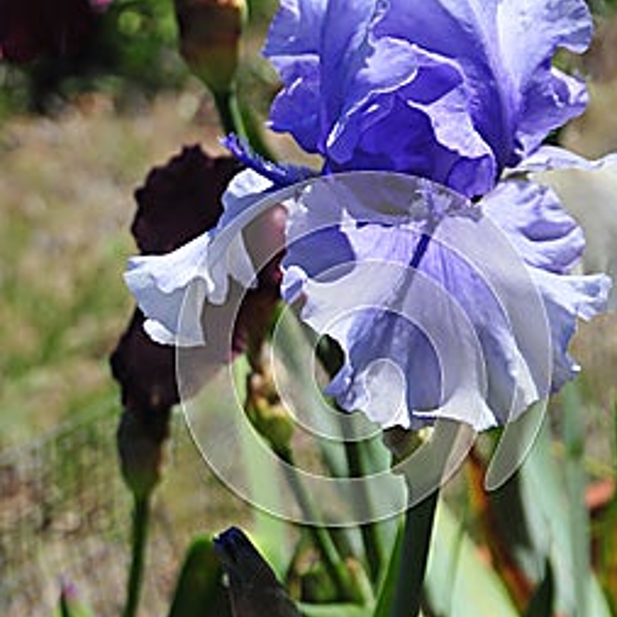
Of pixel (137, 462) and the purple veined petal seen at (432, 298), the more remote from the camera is pixel (137, 462).
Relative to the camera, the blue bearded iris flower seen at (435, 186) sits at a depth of 65.9 cm.
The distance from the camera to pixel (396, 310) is 63.2 cm.
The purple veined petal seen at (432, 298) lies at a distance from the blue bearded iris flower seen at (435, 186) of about 3.7 cm.
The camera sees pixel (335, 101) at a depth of 66.6 cm.
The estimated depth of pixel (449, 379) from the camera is 63.0 cm.
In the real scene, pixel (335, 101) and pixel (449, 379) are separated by 8.1 cm, point to point.
